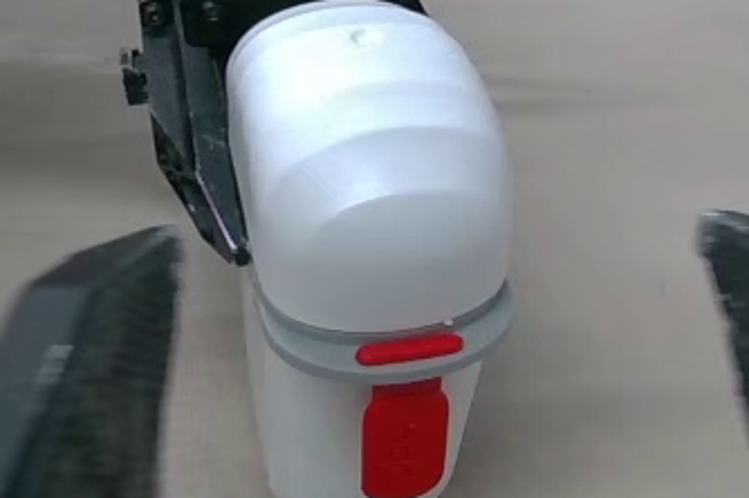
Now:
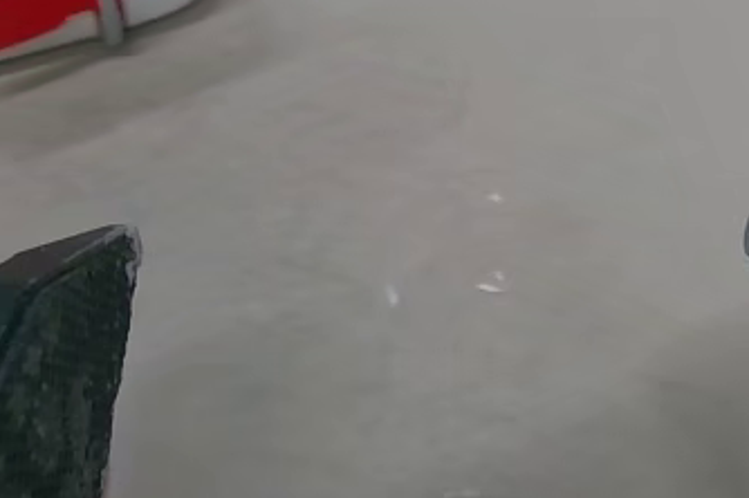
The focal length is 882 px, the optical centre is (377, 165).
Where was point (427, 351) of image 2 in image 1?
out of view
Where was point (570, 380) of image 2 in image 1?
out of view
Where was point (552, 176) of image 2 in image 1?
out of view
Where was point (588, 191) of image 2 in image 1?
out of view
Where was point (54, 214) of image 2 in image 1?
out of view
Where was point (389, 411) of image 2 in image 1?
out of view
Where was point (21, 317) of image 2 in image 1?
on the gripper
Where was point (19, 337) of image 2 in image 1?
on the gripper
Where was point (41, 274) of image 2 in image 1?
on the gripper
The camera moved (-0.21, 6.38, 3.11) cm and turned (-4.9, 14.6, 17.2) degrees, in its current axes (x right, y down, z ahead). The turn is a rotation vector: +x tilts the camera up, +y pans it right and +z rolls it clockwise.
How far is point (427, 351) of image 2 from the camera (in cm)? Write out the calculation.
Match in image 1: out of view, so can't triangulate
Estimated depth ≈ 13.0 cm
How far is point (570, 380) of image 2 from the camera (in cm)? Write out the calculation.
Match in image 1: out of view, so can't triangulate
Estimated depth ≈ 12.4 cm
